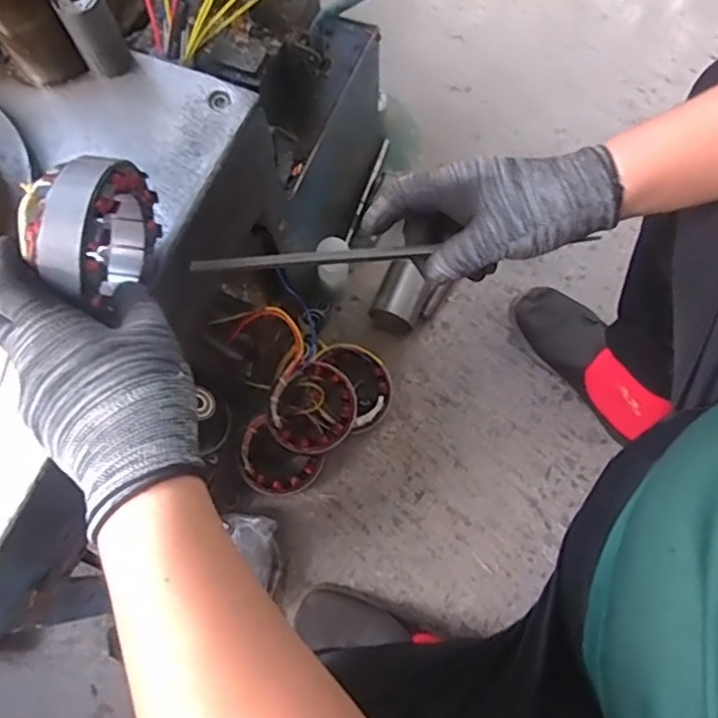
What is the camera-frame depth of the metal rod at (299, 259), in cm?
43.5
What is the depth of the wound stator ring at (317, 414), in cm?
79.7
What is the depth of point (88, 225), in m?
0.374
